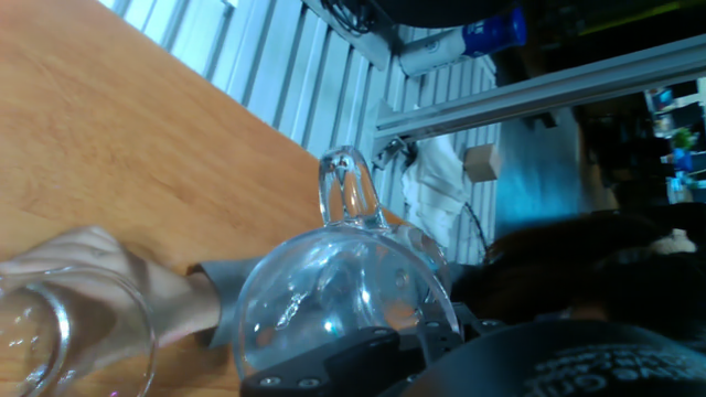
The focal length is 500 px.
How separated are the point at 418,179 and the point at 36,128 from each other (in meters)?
0.511

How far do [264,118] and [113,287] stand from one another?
235mm

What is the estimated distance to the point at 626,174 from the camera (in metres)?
4.435

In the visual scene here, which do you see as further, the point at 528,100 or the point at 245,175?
the point at 528,100

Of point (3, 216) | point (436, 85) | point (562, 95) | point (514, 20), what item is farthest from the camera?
point (436, 85)

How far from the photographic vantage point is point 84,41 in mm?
365

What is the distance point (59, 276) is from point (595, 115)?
4563 millimetres

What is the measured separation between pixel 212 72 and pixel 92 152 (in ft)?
0.472

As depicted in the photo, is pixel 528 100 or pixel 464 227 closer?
pixel 528 100

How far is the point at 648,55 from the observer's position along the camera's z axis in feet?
1.546

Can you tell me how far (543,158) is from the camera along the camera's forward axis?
395.8 centimetres

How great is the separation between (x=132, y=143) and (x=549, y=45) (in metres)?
3.740

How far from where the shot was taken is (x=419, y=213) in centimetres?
74.9

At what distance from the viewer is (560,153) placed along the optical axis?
4.402 meters

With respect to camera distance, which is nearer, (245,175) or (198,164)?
(198,164)

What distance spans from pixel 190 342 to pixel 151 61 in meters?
0.232

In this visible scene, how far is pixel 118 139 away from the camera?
1.241 feet

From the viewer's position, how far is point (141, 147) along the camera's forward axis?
39.3 centimetres

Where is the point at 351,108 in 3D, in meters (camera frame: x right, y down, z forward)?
(-0.011, -0.119, 0.643)

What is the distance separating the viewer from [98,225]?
35.8 cm

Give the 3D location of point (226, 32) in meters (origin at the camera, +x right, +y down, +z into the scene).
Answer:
(-0.129, -0.162, 0.483)

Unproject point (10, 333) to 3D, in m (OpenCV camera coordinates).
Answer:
(-0.215, 0.082, 0.307)

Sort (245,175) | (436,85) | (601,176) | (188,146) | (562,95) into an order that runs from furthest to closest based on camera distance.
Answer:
(601,176) → (436,85) → (562,95) → (245,175) → (188,146)
